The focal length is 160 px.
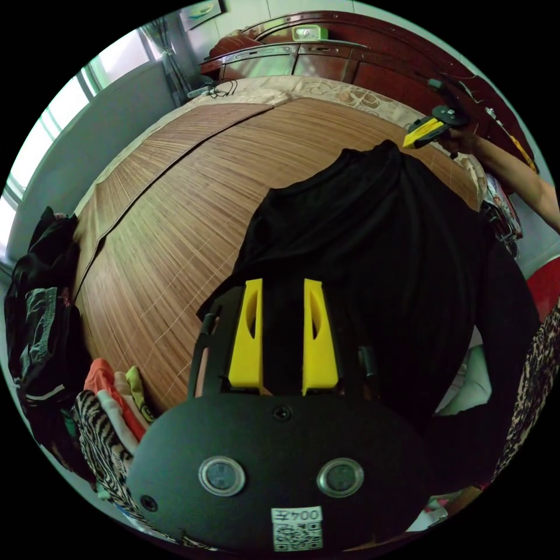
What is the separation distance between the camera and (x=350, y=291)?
0.714 feet

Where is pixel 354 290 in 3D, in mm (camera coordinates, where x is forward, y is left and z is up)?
(218, -102, -7)

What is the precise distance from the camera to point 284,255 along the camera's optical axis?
9.24 inches

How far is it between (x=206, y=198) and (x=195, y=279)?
0.183 m

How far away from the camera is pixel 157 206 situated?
0.312 meters

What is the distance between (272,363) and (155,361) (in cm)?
21.3

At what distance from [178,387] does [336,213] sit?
1.272 ft

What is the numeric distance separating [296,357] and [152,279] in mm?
294

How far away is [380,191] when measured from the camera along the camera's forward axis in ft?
0.848

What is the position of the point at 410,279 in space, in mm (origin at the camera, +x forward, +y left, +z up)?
(213, -202, 9)

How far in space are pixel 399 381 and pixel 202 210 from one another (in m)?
0.455

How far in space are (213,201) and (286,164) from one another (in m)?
0.179

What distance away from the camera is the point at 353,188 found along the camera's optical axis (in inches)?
10.49

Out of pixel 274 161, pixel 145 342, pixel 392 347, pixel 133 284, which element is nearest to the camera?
pixel 392 347

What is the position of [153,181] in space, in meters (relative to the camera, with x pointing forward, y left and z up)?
(0.346, 0.390, 0.317)

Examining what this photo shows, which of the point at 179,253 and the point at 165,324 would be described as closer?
the point at 165,324

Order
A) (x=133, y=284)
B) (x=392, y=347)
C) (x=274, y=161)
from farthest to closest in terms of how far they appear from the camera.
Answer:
(x=274, y=161) → (x=133, y=284) → (x=392, y=347)

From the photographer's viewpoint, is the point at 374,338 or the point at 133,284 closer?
the point at 374,338

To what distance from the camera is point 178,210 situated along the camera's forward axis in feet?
0.985

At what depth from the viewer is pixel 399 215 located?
0.795 feet

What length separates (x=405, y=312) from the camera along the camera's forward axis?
20.2 centimetres

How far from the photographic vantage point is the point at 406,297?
20.7 cm

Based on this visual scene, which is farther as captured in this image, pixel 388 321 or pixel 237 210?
pixel 237 210
